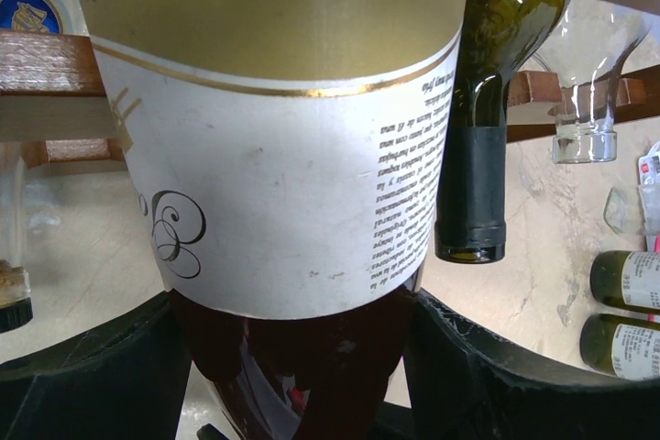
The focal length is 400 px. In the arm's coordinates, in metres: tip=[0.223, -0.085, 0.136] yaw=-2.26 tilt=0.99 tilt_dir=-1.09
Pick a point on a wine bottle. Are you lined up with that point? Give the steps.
Wine bottle: pixel (507, 25)
Spot straight below the gripper: (206, 268)
Error right in the picture ≈ 0.055 m
Error up in the picture ≈ 0.096 m
Picture right, in the arm's axes = (cos(yaw), sin(yaw)) = (cos(-2.26), sin(-2.26)) = (-0.636, -0.772)
Picture up, in the arm's axes = (-sin(yaw), cos(yaw)) = (0.772, -0.636)
Move = error right × picture right + error up × picture up = 0.055 × (-0.636, -0.772) + 0.096 × (0.772, -0.636) = (0.039, -0.104) m
Target = tip + move = (0.223, -0.085) + (0.039, -0.104) = (0.262, -0.189) m
Length of the move = √(0.039² + (-0.104)²) = 0.111 m
Lined up (within 0.02 m)? 0.111 ≥ 0.02, so no
